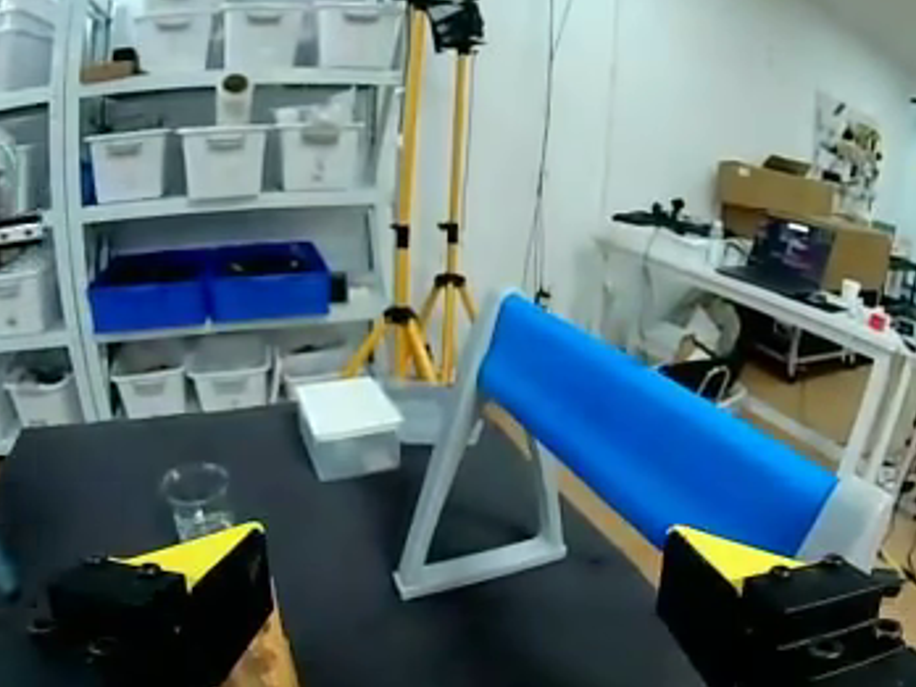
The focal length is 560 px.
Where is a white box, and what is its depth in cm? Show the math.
Location: (348, 419)
Endpoints: (304, 436), (398, 420)
Size in pixels = √((398 - 304)² + (436 - 420)²) = 95 px
True size ≈ 10.7 cm
Depth = focal length × true size / size in pixels = 560 × 10.7 / 95 = 63.1 cm
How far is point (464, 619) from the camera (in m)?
0.426
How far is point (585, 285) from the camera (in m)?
2.945
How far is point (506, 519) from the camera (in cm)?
56.0
